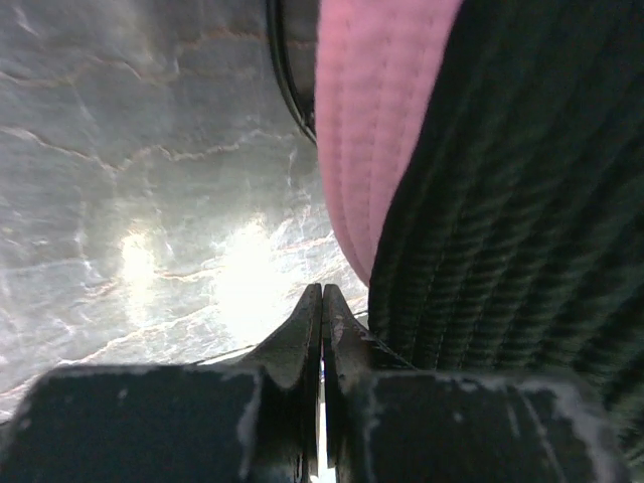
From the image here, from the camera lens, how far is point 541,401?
3.2cm

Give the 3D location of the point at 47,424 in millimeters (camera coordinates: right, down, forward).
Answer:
(-23, 15, 31)

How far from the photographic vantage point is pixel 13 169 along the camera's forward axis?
101mm

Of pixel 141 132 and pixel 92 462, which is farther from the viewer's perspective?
pixel 141 132

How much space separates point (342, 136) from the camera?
0.267 ft

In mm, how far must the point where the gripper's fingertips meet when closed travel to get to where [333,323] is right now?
46

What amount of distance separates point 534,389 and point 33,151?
4.77 inches

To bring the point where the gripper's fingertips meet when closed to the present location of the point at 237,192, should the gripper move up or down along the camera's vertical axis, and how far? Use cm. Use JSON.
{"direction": "up", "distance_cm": 3.7}

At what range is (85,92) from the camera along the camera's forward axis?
99mm

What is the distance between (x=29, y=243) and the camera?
0.115m

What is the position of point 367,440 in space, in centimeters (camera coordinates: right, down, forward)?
(0.3, 1.6, 3.2)

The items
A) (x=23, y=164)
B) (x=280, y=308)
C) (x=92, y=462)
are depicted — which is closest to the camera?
(x=92, y=462)

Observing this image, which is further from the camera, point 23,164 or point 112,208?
point 112,208

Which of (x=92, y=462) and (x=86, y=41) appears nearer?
(x=92, y=462)

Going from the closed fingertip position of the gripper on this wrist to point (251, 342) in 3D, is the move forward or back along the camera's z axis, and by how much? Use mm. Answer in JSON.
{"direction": "forward", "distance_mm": 75}

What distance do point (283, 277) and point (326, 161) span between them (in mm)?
121

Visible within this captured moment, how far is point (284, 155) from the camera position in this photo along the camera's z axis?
0.491ft

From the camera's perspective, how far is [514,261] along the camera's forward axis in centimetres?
8.7

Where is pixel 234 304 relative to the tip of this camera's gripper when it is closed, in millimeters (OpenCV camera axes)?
(-43, 12, 43)

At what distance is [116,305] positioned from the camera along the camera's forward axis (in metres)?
0.150

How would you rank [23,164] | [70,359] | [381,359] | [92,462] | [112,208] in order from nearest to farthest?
[92,462], [381,359], [23,164], [112,208], [70,359]

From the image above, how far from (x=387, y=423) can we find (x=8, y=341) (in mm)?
154

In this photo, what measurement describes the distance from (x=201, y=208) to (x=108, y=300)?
0.049 metres

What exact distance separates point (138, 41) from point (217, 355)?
0.161 m

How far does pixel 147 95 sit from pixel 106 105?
11mm

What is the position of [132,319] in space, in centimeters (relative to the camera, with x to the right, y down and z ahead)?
(-8.0, 3.2, 15.9)

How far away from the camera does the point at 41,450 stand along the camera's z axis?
30 mm
